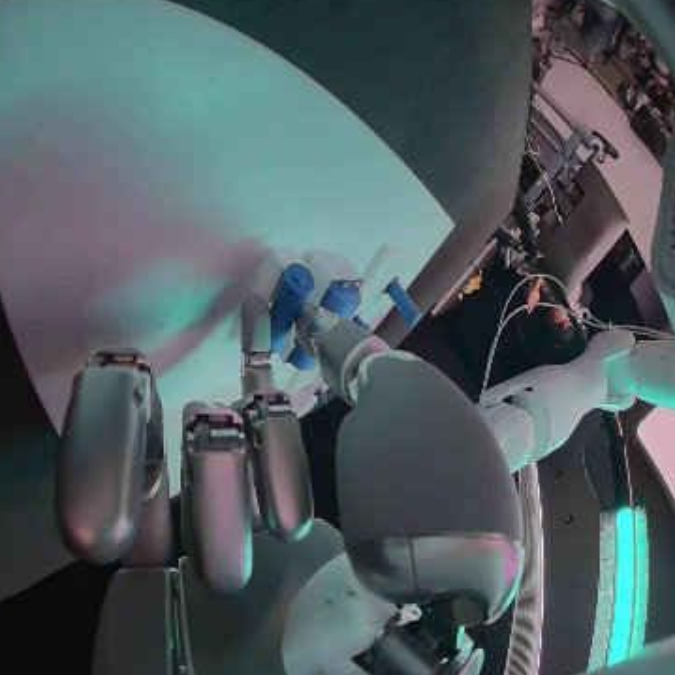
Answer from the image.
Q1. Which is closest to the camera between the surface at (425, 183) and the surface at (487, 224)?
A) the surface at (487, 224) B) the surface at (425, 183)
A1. B

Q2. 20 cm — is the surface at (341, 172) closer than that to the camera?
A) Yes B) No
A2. A

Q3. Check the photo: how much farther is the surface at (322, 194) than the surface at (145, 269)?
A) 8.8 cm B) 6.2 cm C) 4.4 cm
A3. C

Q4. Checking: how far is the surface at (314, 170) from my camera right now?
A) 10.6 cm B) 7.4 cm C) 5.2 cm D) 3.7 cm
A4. A

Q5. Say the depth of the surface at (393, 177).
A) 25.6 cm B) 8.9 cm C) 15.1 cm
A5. C

